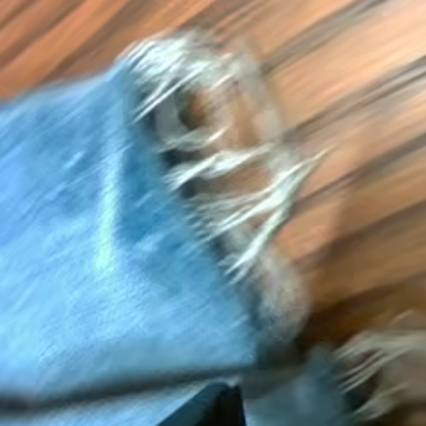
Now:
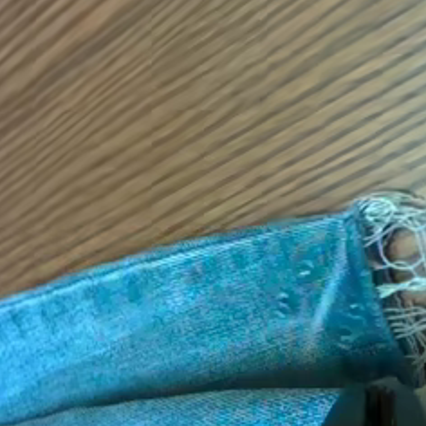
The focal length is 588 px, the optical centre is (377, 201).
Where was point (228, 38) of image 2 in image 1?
out of view
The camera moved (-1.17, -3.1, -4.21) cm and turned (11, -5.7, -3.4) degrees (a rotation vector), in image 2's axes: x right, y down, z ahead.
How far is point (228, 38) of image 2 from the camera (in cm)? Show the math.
Same point in image 1: out of view, so can't triangulate
Depth by eye: about 15.1 cm
